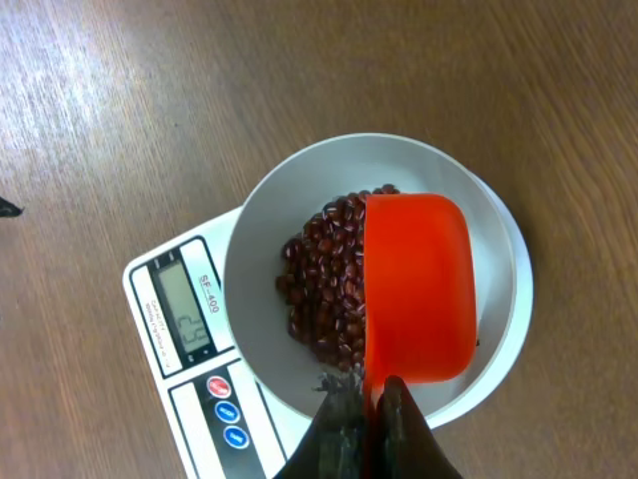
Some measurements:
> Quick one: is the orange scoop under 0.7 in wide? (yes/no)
No
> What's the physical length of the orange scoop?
Probably 2.1 in.
